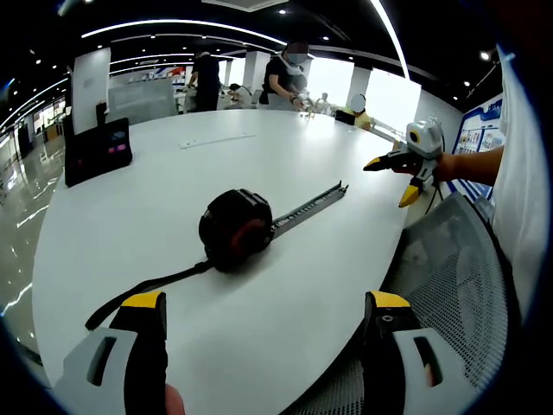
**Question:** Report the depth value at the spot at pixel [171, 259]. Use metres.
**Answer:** roughly 0.207 m

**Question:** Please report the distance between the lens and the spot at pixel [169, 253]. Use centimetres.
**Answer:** roughly 21.3 cm

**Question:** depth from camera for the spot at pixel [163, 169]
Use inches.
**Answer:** roughly 15.1 in

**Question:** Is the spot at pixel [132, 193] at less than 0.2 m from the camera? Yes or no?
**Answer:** no

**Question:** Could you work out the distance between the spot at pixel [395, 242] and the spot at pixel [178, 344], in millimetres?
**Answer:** roughly 385 mm

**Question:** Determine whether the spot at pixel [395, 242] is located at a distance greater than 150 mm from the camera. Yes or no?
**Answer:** yes

